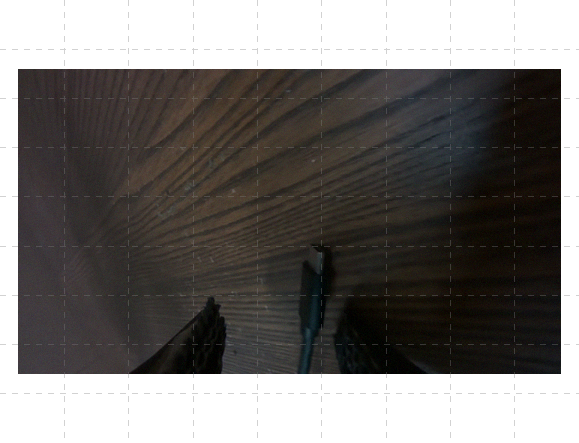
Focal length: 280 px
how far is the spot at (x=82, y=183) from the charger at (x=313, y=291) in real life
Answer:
9.5 inches.
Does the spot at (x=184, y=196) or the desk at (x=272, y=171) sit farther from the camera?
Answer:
The spot at (x=184, y=196).
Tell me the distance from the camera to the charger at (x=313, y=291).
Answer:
3.7 inches.
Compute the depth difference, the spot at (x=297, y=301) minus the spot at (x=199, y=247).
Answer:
-1.4 inches.
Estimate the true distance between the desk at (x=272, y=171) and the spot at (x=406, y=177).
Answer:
1.7 inches.
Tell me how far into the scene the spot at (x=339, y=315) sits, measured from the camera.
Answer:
3.9 inches.
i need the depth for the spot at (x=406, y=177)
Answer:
2.7 inches.
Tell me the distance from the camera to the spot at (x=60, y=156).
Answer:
9.8 inches.
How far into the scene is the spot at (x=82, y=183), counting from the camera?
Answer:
9.4 inches.
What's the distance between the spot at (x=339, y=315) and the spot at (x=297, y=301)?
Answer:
0.8 inches.
